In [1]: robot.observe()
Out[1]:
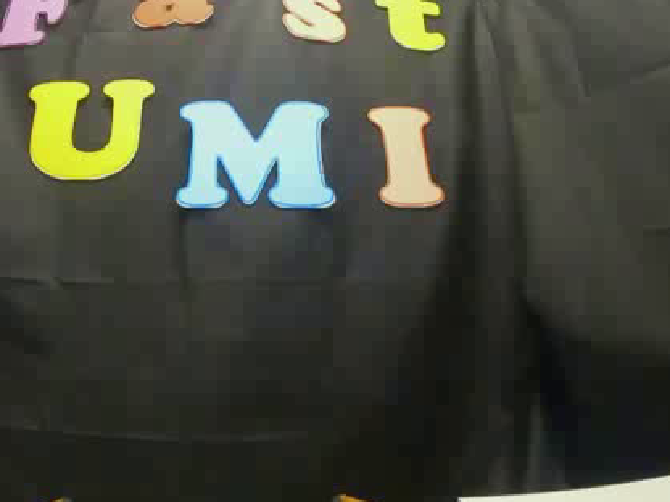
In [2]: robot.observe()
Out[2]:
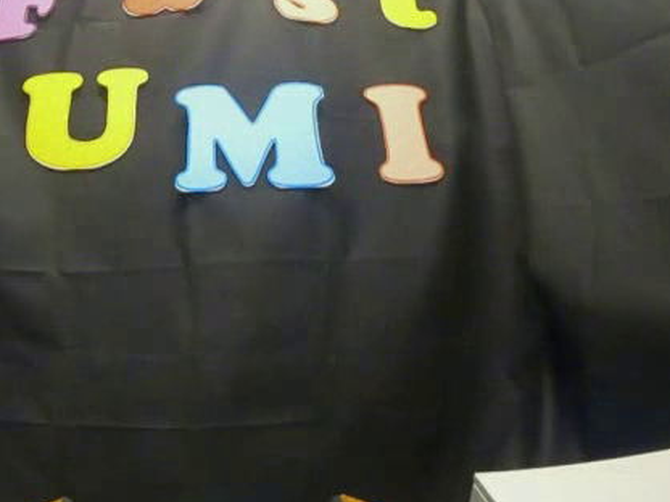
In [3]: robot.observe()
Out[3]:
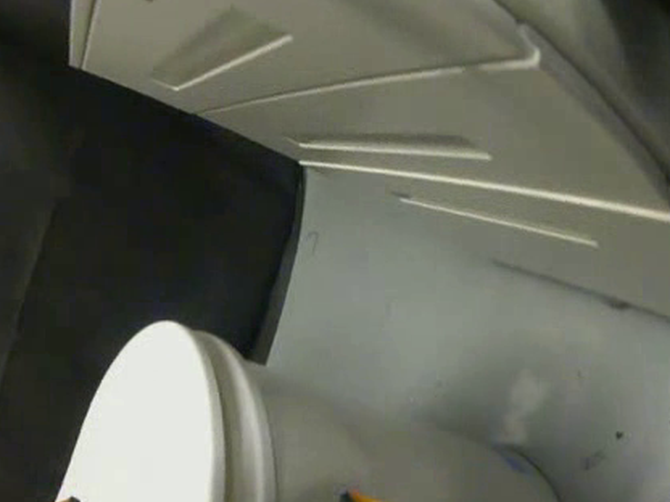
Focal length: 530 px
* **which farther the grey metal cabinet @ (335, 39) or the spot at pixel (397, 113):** the spot at pixel (397, 113)
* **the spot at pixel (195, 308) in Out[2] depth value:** 1.102 m
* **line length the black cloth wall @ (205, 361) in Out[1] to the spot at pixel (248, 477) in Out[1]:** 0.320 m
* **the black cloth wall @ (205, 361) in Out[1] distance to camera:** 1.092 m
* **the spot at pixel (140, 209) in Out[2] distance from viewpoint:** 1.124 m
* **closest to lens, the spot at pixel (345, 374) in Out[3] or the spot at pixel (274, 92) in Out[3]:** the spot at pixel (274, 92) in Out[3]
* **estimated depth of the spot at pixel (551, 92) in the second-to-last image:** 1.237 m
